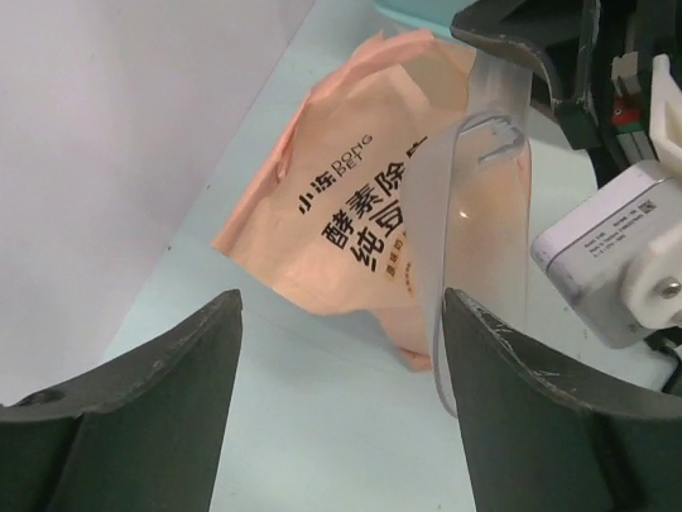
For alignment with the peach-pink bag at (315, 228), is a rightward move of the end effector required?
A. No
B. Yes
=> A
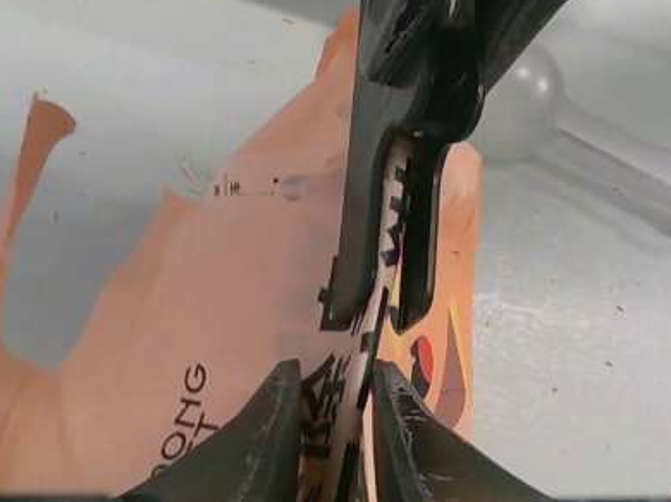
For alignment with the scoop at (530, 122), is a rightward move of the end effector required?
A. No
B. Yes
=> B
